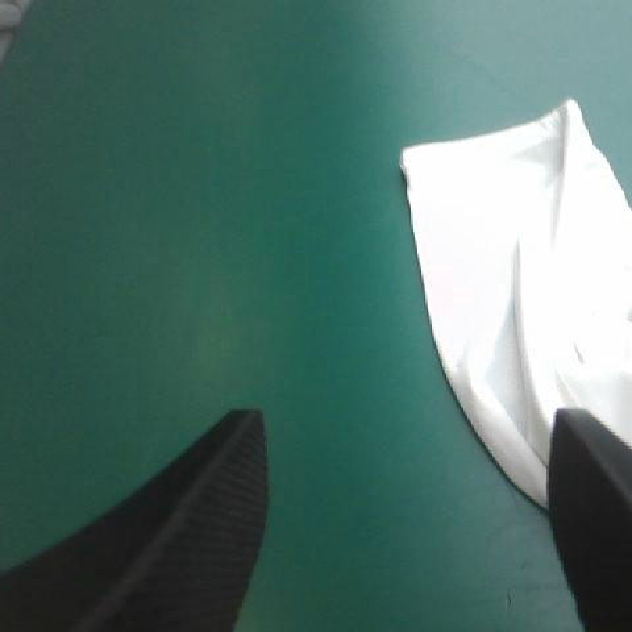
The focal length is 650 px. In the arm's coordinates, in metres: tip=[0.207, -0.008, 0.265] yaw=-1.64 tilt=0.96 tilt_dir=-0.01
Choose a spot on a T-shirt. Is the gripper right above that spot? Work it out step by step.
T-shirt: pixel (595, 357)
Where the gripper would land: (456, 609)
Error right in the image ≈ 0.081 m
Error up in the image ≈ 0.115 m
Image right, in the arm's axes = (cos(yaw), sin(yaw)) = (cos(-1.64), sin(-1.64)) = (-0.069, -0.998)
Image up, in the arm's axes = (-sin(yaw), cos(yaw)) = (0.998, -0.069)
Move = error right × image right + error up × image up = 0.081 × (-0.069, -0.998) + 0.115 × (0.998, -0.069) = (0.109, -0.089) m
Target = tip + move = (0.207, -0.008) + (0.109, -0.089) = (0.316, -0.097) m
Length of the move = √(0.109² + (-0.089)²) = 0.141 m
Lined up (within 0.02 m)? 0.141 ≥ 0.02, so no
